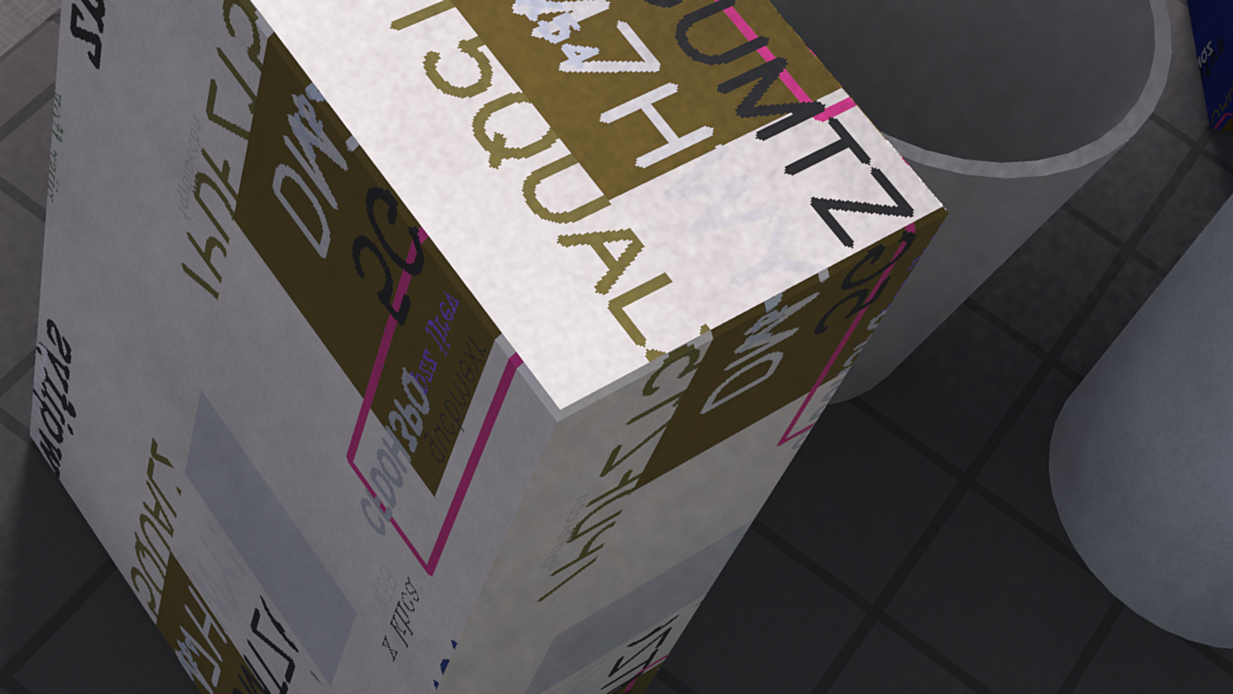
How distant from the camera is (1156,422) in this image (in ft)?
1.374

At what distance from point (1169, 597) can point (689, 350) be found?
0.690 feet

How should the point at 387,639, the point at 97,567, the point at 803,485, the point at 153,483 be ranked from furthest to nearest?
the point at 803,485
the point at 97,567
the point at 153,483
the point at 387,639

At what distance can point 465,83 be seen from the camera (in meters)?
0.268

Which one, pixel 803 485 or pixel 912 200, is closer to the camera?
pixel 912 200

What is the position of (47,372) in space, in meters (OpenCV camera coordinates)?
(-0.094, 0.004, 0.385)

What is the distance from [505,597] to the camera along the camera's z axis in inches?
11.48

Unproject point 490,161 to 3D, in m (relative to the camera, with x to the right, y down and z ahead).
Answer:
(-0.014, -0.021, 0.263)

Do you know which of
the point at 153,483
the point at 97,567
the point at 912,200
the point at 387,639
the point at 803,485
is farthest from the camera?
the point at 803,485

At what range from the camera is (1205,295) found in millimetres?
402

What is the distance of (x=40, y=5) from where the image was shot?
4.558 ft

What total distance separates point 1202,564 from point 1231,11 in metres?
0.146

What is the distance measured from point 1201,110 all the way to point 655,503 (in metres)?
0.264

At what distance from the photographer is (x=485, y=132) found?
265mm

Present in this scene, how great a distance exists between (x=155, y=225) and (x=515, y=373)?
87mm

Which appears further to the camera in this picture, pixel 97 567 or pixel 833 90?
pixel 97 567

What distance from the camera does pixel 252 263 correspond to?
29.6 cm

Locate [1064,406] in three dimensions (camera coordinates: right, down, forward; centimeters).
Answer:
(8.9, 1.2, 46.6)

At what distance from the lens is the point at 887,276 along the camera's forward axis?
0.925 ft

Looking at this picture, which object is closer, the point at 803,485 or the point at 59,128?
the point at 59,128

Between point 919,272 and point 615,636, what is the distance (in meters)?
0.093

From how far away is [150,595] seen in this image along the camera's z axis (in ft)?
1.284

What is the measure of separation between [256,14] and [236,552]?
107 mm
